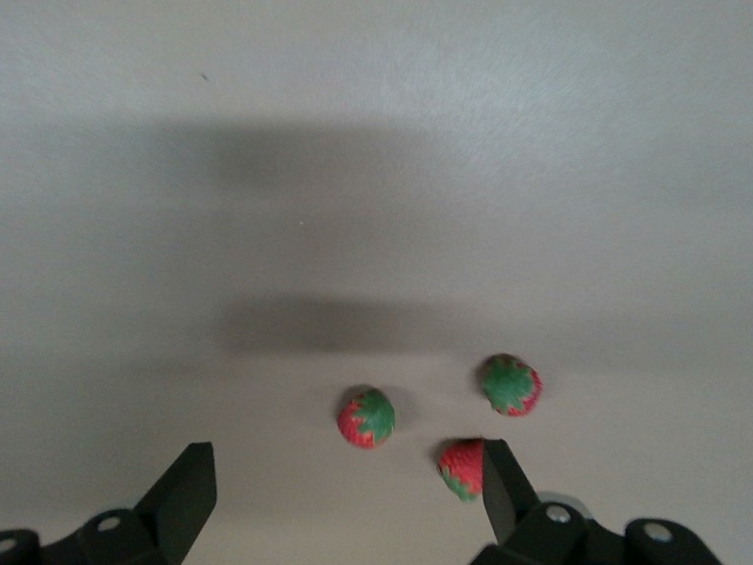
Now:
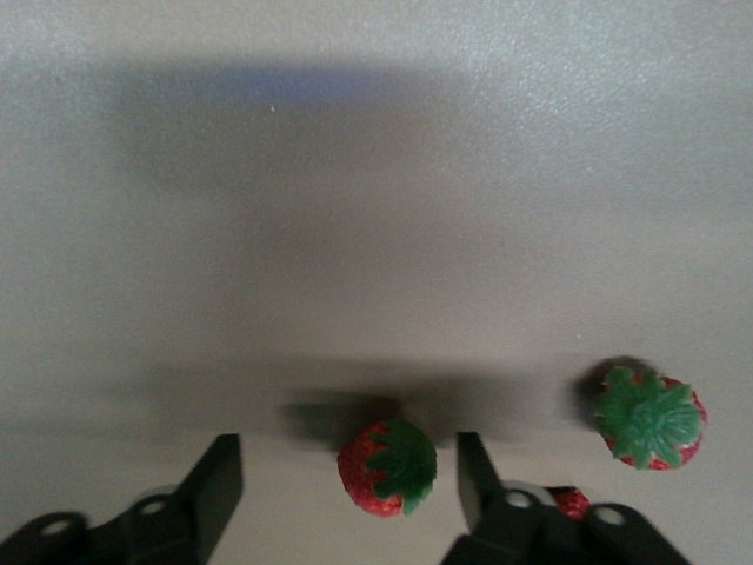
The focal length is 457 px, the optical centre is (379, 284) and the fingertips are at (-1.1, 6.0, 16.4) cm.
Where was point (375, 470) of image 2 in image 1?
[358, 419]
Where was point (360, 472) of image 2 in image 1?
[349, 422]
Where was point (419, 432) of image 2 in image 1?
[381, 398]
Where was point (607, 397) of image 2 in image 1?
[489, 376]
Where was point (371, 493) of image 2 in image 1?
[355, 433]
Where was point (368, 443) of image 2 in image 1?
[351, 402]
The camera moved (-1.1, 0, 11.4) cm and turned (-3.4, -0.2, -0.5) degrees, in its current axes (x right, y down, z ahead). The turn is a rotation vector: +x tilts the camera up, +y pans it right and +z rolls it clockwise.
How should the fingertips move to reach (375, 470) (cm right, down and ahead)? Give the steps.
Same point in image 1: (358, 419)
Lens distortion: small
With the camera's turn undone = (358, 419) rotated by (3.4, 0.2, 0.5) degrees = (359, 390)
Shift in y = 390 - 470 = -80 px
Pixels from centre = 390 - 284 = 106 px
Depth = (focal length · move down - pixels from centre · move ahead) / shift = (457 · 0 - 106 · 11.4) / (-80) = (0 - 1208.4) / (-80) = -1208.4 / (-80) = 15.1 cm
Right of the camera = (x - centre x) · depth / focal length = (375 - 379) · 15.1 / 457 = -0.1 cm
Down from the camera = (y - centre y) · depth / focal length = (470 - 284) · 15.1 / 457 = 6.1 cm
Offset = (right, down, depth) - fingertips = (-0.1, 6.1, 15.1) - (-1.1, 6.0, 16.4) = (1.0, 0.1, -1.3) cm
Would the fingertips close on that exact spot? yes
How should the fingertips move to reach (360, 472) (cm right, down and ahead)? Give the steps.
Same point in image 1: (349, 422)
Lens distortion: small
With the camera's turn undone = (349, 422) rotated by (3.4, 0.2, 0.5) degrees = (350, 393)
Shift in y = 393 - 472 = -79 px
Pixels from centre = 393 - 284 = 109 px
Depth = (focal length · move down - pixels from centre · move ahead) / shift = (457 · 0 - 109 · 11.4) / (-79) = (0 - 1242.6) / (-79) = -1242.6 / (-79) = 15.7 cm
Right of the camera = (x - centre x) · depth / focal length = (360 - 379) · 15.7 / 457 = -0.7 cm
Down from the camera = (y - centre y) · depth / focal length = (472 - 284) · 15.7 / 457 = 6.5 cm
Offset = (right, down, depth) - fingertips = (-0.7, 6.5, 15.7) - (-1.1, 6.0, 16.4) = (0.4, 0.5, -0.7) cm
Would the fingertips close on that exact spot? yes
